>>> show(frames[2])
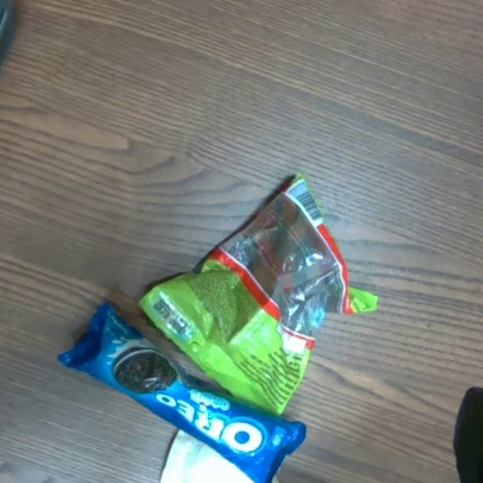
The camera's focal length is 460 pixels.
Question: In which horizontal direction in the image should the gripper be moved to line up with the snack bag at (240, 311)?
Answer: right

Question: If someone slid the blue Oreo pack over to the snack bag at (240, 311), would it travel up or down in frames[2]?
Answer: up

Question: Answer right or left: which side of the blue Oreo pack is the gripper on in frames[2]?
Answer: left

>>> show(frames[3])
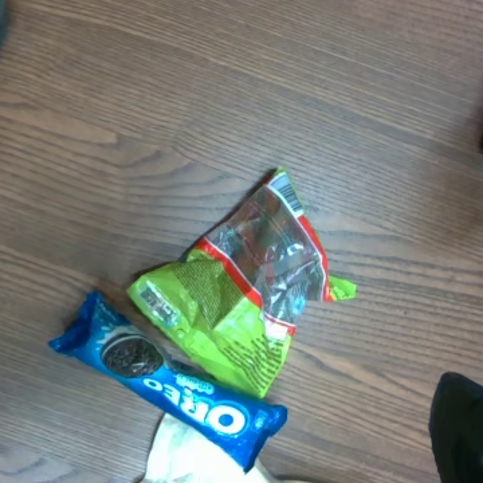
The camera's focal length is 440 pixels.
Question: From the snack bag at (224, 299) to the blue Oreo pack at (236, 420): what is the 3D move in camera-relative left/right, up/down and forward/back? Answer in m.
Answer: right 0.009, down 0.095, back 0.004

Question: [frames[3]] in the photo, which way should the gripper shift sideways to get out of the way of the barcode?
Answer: left

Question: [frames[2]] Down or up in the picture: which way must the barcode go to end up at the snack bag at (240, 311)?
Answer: down

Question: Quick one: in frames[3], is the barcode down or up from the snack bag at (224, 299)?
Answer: up

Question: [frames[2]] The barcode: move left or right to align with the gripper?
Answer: left

